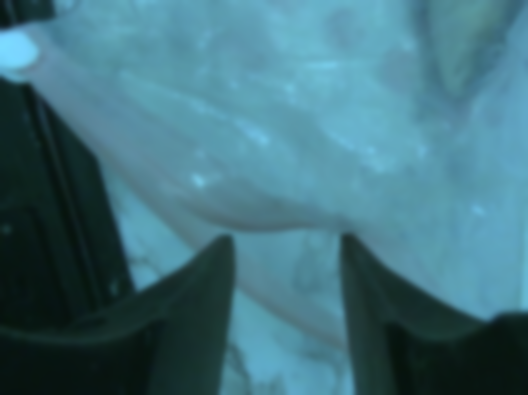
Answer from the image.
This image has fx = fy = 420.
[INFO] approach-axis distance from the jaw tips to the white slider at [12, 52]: 0.044 metres.
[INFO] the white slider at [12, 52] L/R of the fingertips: Left.
